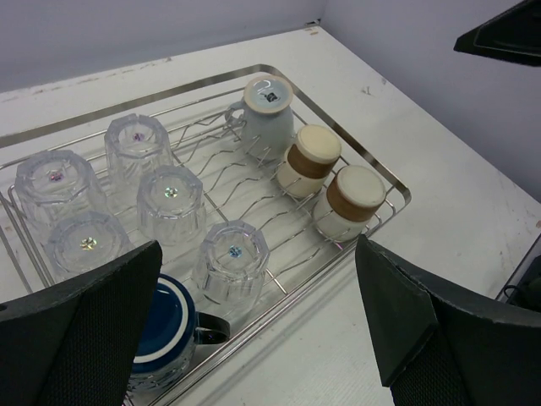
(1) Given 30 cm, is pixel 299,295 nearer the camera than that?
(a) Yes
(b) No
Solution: b
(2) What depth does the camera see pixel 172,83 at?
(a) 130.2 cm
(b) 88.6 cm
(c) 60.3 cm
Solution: c
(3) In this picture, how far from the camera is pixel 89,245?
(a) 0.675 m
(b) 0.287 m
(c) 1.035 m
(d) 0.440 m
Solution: b
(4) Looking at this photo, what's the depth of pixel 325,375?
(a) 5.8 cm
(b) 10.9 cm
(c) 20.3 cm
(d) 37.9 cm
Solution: d
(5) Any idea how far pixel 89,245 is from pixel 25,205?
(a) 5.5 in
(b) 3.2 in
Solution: b
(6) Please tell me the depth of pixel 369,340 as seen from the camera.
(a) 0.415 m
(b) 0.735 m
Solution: a
